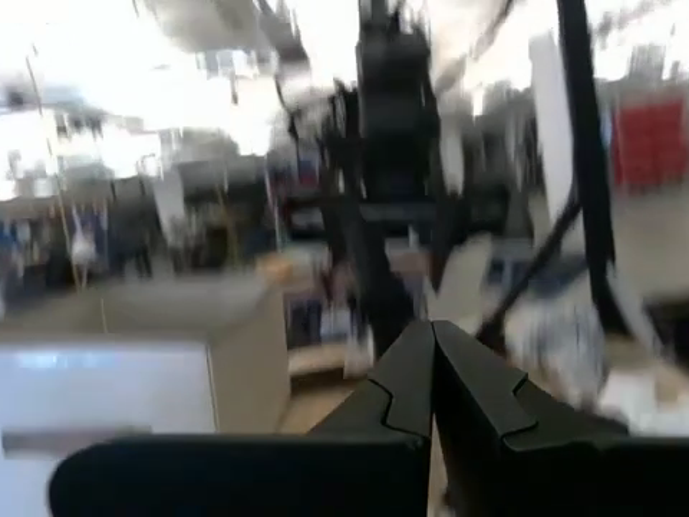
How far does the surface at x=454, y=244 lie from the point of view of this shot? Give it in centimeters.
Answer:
36.6 centimeters
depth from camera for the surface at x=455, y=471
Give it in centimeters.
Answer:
8.0 centimeters
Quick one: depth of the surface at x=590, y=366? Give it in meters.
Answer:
0.568 meters
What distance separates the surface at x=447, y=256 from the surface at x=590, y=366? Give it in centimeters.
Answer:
34.4 centimeters
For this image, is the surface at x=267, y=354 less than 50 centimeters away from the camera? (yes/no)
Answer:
no
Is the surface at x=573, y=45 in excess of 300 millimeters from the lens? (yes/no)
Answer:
yes
